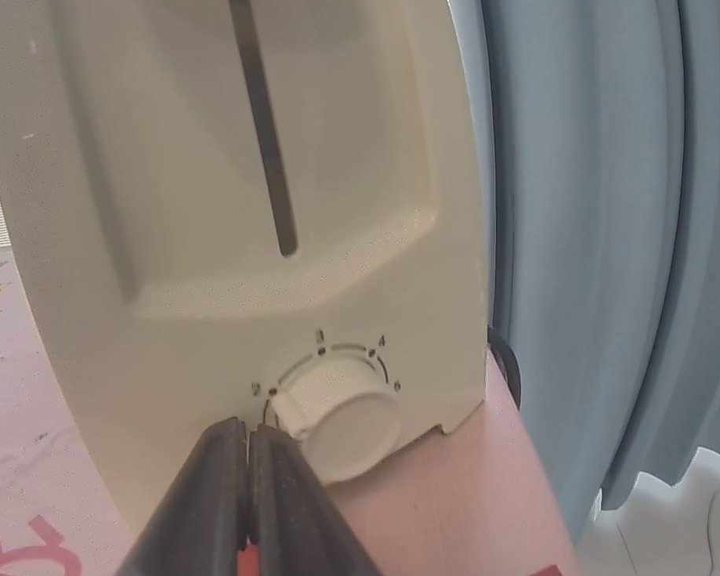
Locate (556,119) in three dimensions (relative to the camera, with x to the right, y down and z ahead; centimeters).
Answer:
(23.2, -18.0, 43.3)

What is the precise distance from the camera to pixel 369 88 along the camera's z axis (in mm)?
90

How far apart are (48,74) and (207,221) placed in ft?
0.143

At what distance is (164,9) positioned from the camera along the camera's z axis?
60 millimetres

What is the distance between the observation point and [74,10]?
4.9 cm

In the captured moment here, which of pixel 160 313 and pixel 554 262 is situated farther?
pixel 554 262

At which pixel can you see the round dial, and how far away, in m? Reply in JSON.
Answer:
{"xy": [334, 411], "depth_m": 0.091}

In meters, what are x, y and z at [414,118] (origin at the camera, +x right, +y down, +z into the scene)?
(0.015, -0.041, 0.097)

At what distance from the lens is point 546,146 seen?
0.452 metres

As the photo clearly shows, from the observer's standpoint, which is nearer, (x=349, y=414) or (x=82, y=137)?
(x=82, y=137)

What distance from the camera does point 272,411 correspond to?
0.321 ft

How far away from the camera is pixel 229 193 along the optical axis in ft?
0.266

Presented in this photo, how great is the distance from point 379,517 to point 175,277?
0.306ft

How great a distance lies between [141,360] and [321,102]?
0.230ft

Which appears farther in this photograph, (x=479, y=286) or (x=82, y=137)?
(x=479, y=286)

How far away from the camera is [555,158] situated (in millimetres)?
455

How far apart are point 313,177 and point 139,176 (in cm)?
3.9

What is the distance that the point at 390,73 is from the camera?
0.090m
